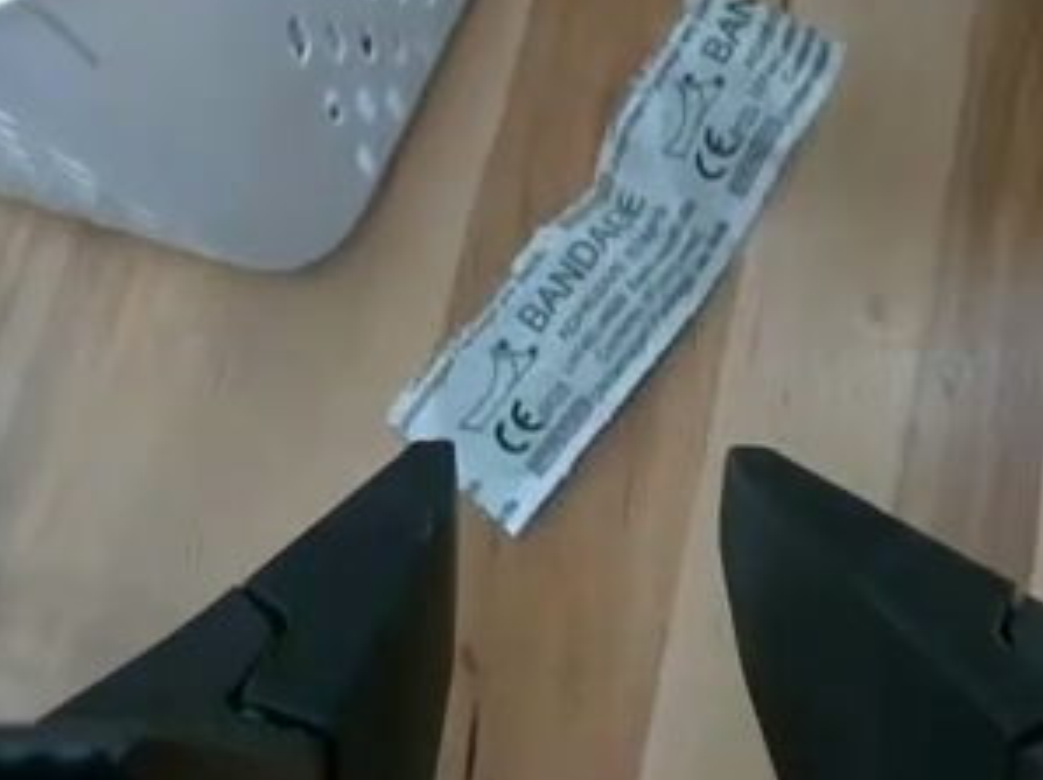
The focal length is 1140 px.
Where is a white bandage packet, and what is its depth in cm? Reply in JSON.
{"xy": [628, 253], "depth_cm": 17.2}
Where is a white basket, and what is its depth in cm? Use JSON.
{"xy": [204, 96], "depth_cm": 13.6}
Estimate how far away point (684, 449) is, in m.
0.16
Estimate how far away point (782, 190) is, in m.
0.17
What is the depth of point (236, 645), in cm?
6.7
